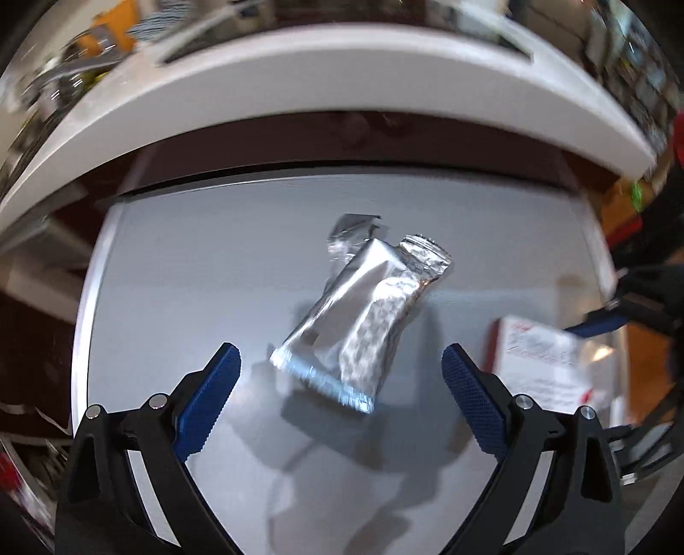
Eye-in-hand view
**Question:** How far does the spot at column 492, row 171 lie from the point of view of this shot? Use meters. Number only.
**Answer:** 0.199

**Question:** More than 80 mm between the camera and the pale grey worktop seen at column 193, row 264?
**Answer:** Yes

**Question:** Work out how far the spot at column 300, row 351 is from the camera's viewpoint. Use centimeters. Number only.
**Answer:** 15.0

